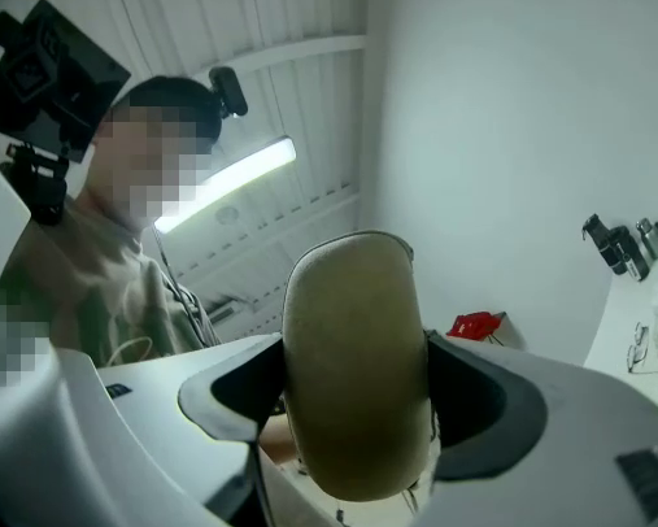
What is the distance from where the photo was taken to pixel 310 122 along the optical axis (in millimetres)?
1521

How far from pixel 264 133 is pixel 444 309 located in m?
2.595

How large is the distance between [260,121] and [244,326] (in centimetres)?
441.6

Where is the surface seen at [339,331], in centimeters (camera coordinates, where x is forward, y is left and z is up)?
(7.6, -0.4, -2.7)

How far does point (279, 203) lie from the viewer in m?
2.201

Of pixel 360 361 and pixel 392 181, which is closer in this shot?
pixel 360 361

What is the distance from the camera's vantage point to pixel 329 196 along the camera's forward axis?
246.7 centimetres

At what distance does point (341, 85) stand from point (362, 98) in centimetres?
22.0

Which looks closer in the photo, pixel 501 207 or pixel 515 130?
pixel 515 130

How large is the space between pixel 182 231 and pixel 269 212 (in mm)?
978

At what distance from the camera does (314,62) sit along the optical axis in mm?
1065

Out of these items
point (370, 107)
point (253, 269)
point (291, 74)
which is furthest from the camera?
point (253, 269)

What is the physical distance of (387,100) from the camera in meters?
1.129

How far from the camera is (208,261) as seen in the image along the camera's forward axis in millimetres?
2341

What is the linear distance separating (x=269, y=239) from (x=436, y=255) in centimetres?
189.0

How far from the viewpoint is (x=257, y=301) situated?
3.957 m

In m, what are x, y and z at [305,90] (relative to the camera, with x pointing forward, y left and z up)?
(1.240, 0.227, 1.391)

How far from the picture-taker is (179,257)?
6.752 ft

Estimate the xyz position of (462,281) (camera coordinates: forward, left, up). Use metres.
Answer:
(1.502, -1.170, -0.179)

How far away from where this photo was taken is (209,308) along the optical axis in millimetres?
3175

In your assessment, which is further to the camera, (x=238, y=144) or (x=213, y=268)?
(x=213, y=268)

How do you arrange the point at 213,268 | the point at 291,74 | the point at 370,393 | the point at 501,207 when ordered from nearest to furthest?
the point at 370,393, the point at 501,207, the point at 291,74, the point at 213,268

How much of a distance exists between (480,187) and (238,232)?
2406 mm
